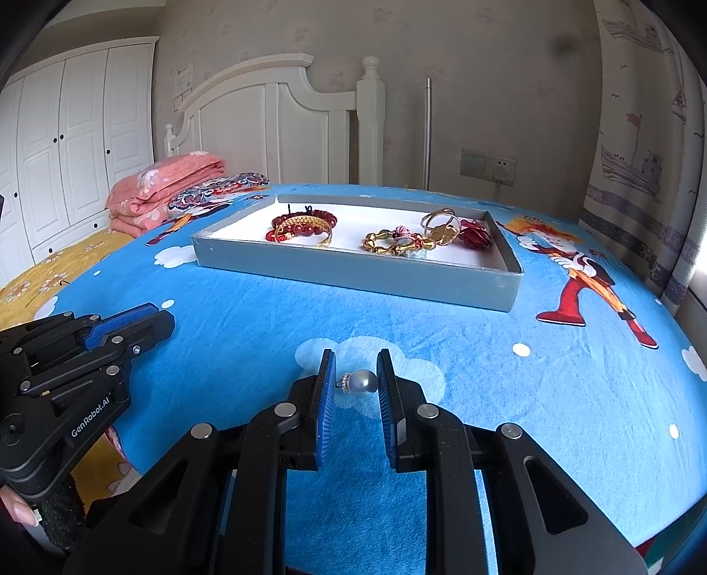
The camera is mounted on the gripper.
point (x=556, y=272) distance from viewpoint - 24 centimeters.
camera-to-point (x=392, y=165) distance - 86 centimeters.
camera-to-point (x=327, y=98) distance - 79 centimeters.
